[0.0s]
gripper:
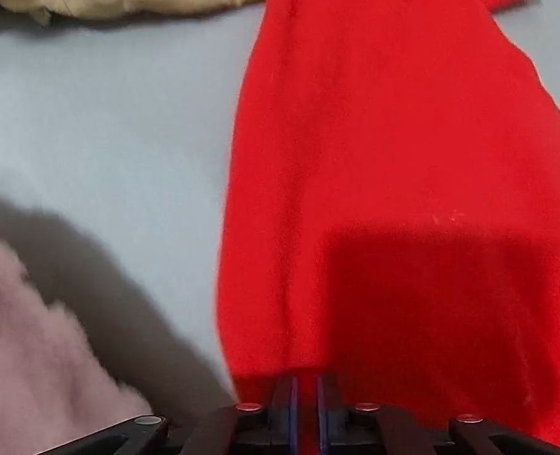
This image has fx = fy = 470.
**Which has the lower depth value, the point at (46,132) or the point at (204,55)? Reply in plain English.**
In the comparison between the point at (46,132) and the point at (204,55), the closer to the camera is the point at (46,132).

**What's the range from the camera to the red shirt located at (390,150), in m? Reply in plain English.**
In this image, the depth of the red shirt located at (390,150) is roughly 0.225 m.

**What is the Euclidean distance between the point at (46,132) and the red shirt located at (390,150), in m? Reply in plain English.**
The red shirt located at (390,150) lies at a distance from the point at (46,132) of about 0.161 m.

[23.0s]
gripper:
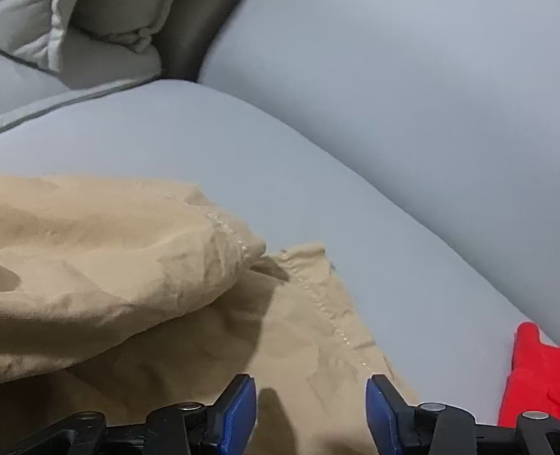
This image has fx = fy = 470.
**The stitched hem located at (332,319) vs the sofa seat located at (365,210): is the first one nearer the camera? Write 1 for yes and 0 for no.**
1

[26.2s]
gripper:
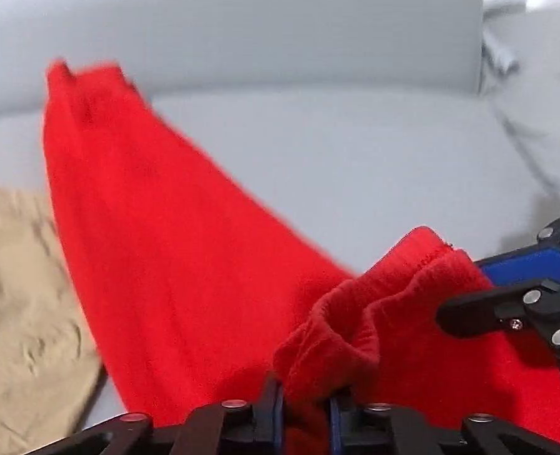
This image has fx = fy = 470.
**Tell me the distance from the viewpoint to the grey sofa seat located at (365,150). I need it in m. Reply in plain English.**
In camera coordinates, the grey sofa seat located at (365,150) has a depth of 0.415 m.

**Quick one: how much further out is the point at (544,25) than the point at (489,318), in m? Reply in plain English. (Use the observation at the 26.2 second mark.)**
The range offset of the point at (544,25) beyond the point at (489,318) is 0.399 m.

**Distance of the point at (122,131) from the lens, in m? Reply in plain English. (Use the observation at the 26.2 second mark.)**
From the lens, the point at (122,131) is about 0.355 m away.

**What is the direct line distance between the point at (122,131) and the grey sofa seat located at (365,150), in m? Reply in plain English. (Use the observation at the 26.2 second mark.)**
The point at (122,131) and the grey sofa seat located at (365,150) sit about 0.211 m from each other.

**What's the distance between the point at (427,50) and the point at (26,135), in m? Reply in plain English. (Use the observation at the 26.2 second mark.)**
The point at (26,135) lies at a distance from the point at (427,50) of about 0.474 m.

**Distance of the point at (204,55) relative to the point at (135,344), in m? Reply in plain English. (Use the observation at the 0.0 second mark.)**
The real-world distance between the point at (135,344) and the point at (204,55) is approximately 0.146 m.

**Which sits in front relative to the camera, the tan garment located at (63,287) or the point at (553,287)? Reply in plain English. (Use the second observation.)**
For the tan garment located at (63,287) versus the point at (553,287), closer to the camera is the tan garment located at (63,287).

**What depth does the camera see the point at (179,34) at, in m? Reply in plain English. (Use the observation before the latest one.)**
Relative to the camera, the point at (179,34) sits at a depth of 0.425 m.

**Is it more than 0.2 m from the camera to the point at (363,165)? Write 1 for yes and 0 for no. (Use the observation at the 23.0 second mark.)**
1

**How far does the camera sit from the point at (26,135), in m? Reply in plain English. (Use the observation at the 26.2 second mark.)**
From the lens, the point at (26,135) is about 0.403 m away.

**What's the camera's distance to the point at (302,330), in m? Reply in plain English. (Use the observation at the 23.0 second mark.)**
The point at (302,330) lies at roughly 0.207 m from the camera.

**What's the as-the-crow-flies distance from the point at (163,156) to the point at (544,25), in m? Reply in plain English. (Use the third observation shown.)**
The 3D distance between the point at (163,156) and the point at (544,25) comes to 0.573 m.

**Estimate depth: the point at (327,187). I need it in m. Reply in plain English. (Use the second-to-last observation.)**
The point at (327,187) is at a depth of 0.333 m.

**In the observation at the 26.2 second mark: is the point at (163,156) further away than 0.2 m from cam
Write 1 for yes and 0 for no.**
1

